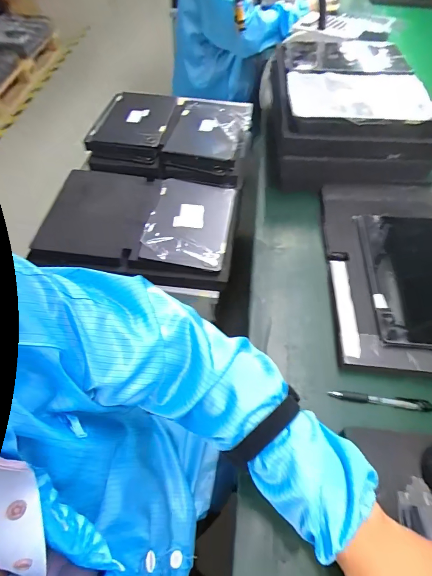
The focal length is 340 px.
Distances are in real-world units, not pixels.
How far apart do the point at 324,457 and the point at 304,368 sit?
0.601ft

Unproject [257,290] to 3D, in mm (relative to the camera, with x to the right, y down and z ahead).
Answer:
(70, 4, 575)

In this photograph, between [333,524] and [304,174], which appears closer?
[333,524]

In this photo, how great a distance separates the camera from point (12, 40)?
5.927 ft

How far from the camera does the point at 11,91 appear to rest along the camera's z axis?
1.926 m

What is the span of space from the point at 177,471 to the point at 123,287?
13.54 inches

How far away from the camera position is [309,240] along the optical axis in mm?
627

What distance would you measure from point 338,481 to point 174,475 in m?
0.287

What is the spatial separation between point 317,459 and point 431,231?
46.1 cm

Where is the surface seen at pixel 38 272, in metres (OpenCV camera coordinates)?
(-0.139, -0.012, 0.267)

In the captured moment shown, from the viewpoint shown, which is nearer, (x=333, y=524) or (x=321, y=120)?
(x=333, y=524)

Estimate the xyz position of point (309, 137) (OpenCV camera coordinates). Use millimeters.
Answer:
(173, -278, 627)

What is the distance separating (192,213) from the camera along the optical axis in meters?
0.747

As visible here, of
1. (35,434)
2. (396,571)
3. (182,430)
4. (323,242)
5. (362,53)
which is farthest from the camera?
(362,53)

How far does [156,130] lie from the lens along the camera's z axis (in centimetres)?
81.2

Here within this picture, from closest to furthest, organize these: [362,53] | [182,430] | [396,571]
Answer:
1. [396,571]
2. [182,430]
3. [362,53]

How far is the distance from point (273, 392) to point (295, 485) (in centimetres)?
8.3

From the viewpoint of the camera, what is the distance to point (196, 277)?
0.687 metres

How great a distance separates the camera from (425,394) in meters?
0.469

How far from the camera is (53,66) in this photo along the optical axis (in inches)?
86.63

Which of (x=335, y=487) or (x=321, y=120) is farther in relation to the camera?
(x=321, y=120)

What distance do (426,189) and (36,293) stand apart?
0.717m

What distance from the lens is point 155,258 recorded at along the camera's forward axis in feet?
2.206
